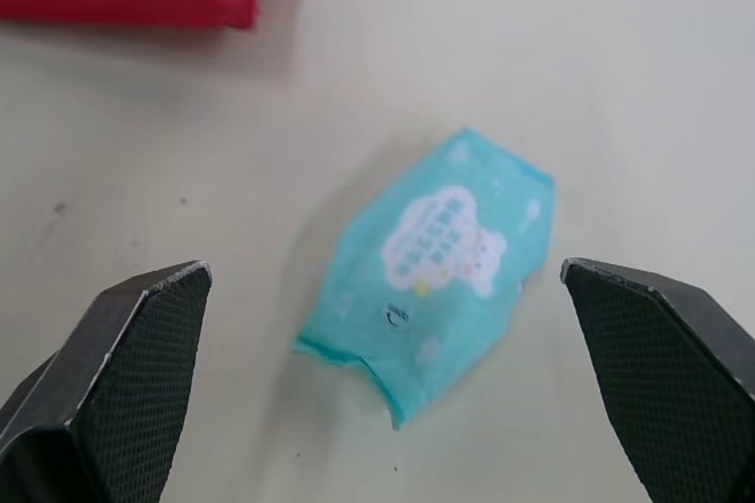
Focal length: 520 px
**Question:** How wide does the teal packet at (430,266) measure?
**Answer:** 5.6cm.

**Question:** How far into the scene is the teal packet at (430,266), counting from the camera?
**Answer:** 14.8cm.

